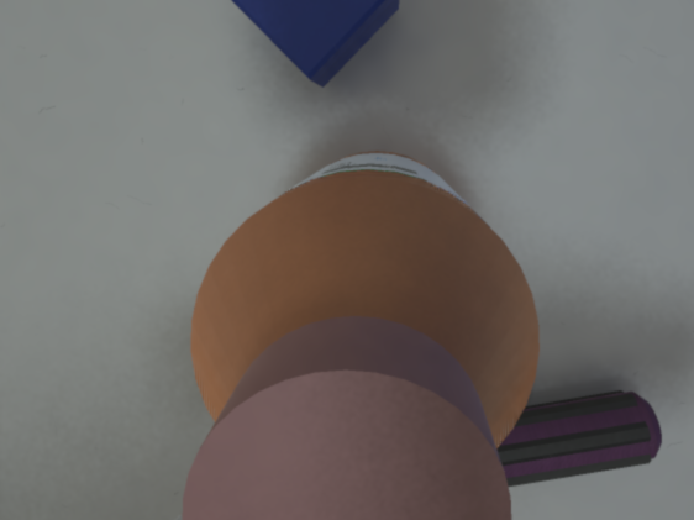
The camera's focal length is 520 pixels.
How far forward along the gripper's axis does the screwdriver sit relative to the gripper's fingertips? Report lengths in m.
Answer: 0.056 meters
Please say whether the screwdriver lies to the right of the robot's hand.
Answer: yes
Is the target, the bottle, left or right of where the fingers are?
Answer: left
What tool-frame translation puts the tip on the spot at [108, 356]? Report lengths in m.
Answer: 0.109 meters left, 0.001 meters up, 0.072 meters forward
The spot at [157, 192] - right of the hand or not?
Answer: no
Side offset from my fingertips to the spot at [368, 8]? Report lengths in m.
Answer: 0.019 meters left
